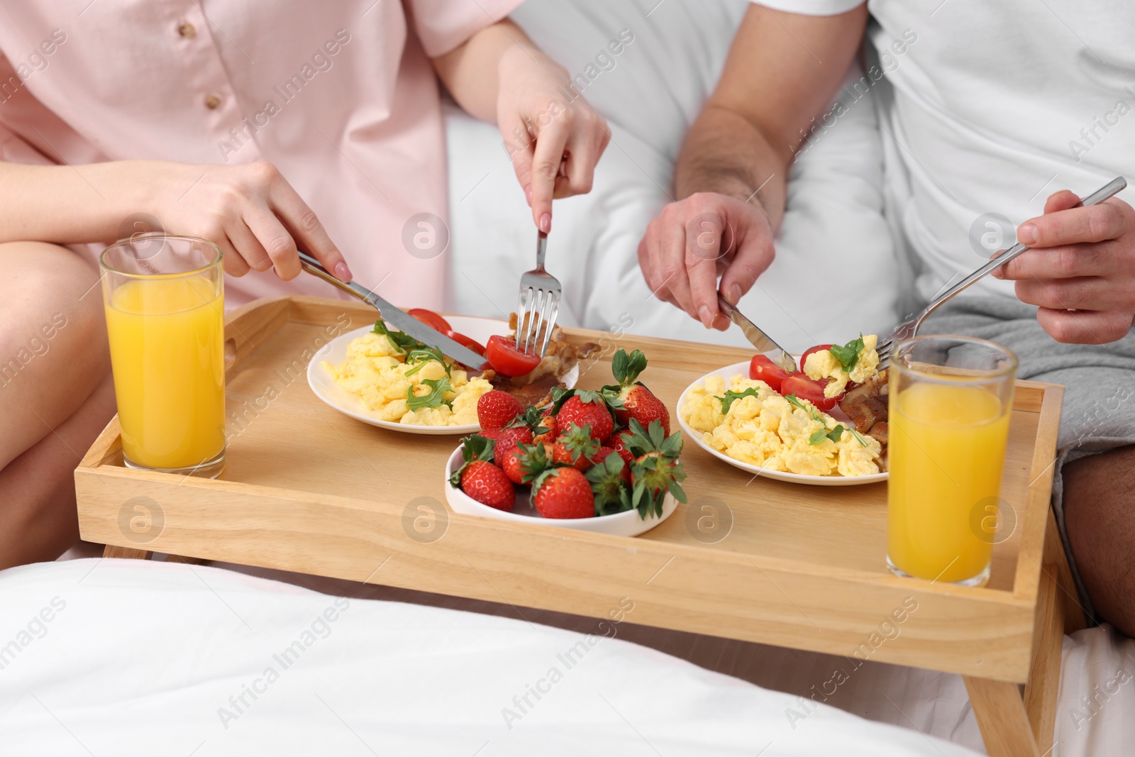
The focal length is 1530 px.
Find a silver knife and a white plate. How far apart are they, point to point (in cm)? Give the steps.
Silver knife: at (400, 318), depth: about 99.2 cm
White plate: at (372, 416), depth: about 95.0 cm
Gap across the image: about 6.4 cm
Depth gap = 99.2 - 95.0 = 4.2 cm
Total distance = sqrt(gap across the image^2 + depth gap^2) = sqrt(6.4^2 + 4.2^2) = 7.7 cm
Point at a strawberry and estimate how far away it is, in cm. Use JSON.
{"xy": [654, 467], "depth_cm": 83.5}
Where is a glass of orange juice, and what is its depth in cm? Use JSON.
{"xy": [945, 454], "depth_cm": 78.2}
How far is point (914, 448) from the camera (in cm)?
79.0
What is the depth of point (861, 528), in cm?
88.2
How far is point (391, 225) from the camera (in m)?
1.250
